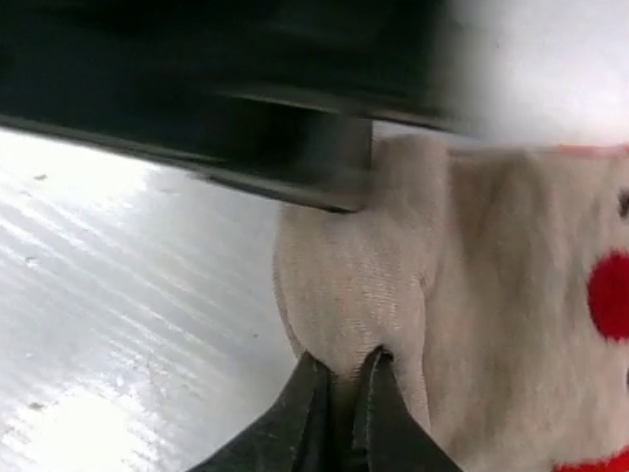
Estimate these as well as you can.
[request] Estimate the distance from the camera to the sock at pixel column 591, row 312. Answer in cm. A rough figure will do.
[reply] 15
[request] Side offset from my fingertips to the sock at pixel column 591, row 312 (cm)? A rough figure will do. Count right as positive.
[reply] 6
